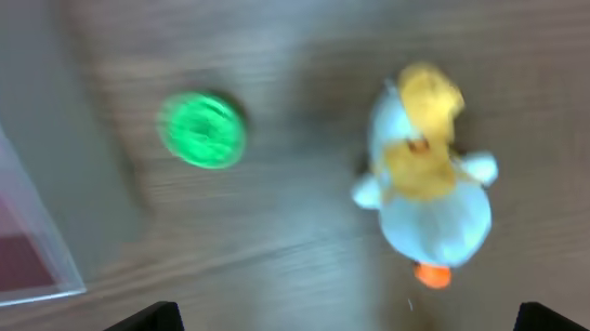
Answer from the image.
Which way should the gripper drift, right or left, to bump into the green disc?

left

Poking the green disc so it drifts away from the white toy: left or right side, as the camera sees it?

right

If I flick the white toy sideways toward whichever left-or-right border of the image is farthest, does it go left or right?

left

